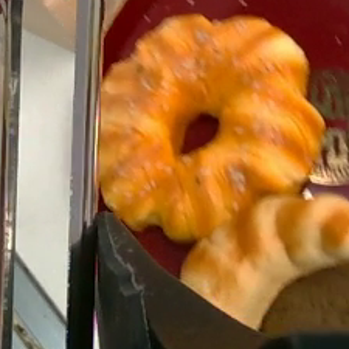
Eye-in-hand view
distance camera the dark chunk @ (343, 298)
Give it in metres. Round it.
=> 0.31
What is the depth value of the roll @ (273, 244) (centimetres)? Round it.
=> 31
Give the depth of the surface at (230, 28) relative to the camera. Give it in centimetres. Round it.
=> 37
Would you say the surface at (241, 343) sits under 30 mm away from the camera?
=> No
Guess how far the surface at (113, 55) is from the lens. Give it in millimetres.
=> 401
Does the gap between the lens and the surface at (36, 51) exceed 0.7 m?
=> No
